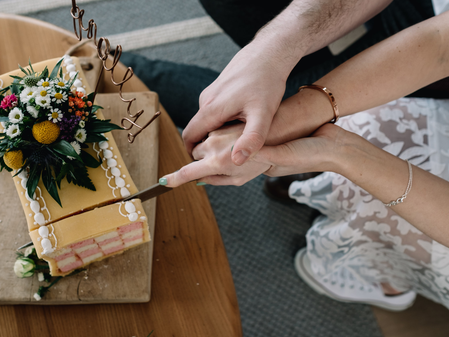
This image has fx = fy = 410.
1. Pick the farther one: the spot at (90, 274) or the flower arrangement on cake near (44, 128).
The farther one is the spot at (90, 274).
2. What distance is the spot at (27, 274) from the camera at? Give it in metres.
The camera is 0.50 m from the spot at (27, 274).
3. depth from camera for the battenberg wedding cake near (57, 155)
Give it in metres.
Its depth is about 0.45 m.
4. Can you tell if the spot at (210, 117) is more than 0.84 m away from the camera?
no
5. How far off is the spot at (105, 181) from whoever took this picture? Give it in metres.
Close to 0.49 m.
